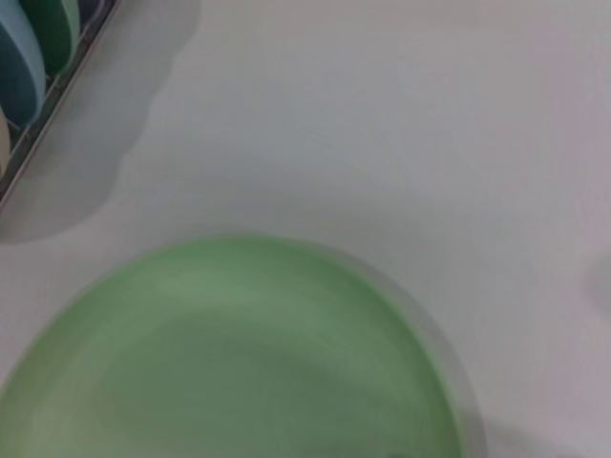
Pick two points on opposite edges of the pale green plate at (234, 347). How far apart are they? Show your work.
Real size ~ 18.6 cm
Opposite edges: (32, 347), (421, 347)
Size in pixels = 421 - 32 = 389 px
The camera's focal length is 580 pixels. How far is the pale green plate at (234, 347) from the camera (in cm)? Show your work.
Distance from the camera = focal length * real size / size in pixels = 580 * 18.6 / 389 = 27.7 cm
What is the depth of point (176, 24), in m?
0.366
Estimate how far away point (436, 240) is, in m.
0.267
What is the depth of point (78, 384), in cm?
27.4
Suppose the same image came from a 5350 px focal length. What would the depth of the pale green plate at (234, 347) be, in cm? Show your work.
Distance from the camera = focal length * real size / size in pixels = 5350 * 18.6 / 389 = 255.8 cm
